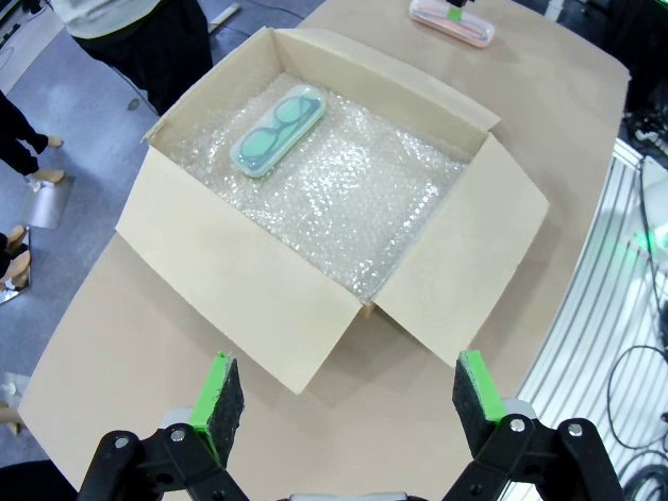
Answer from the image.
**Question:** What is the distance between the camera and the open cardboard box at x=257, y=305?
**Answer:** ~40.9 centimeters

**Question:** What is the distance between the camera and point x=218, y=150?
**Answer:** ~54.0 centimeters

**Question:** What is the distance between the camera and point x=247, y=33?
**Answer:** ~183.8 centimeters

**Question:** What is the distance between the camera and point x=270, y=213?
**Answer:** ~50.6 centimeters

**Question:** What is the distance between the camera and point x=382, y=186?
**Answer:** ~50.7 centimeters

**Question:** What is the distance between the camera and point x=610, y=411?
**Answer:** ~52.6 centimeters

